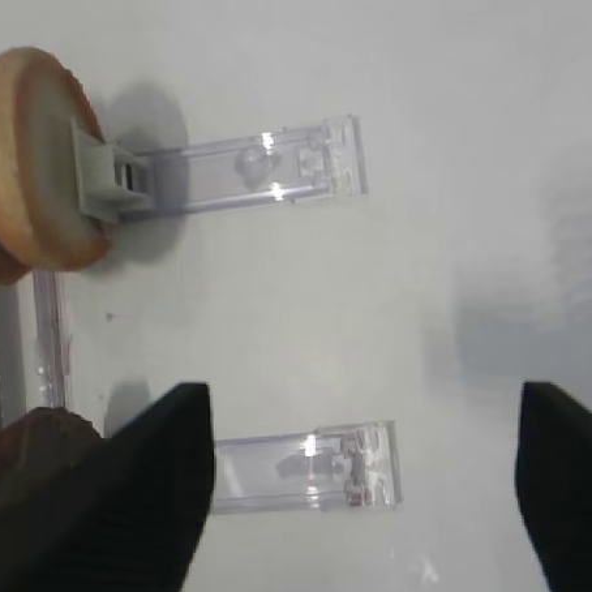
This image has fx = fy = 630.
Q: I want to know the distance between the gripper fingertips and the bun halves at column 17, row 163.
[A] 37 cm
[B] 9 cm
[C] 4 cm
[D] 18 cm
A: D
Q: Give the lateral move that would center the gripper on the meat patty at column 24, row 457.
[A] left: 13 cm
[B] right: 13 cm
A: A
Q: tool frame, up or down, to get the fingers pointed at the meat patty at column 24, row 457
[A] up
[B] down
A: B
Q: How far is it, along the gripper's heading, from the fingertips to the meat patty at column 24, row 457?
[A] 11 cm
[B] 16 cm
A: A
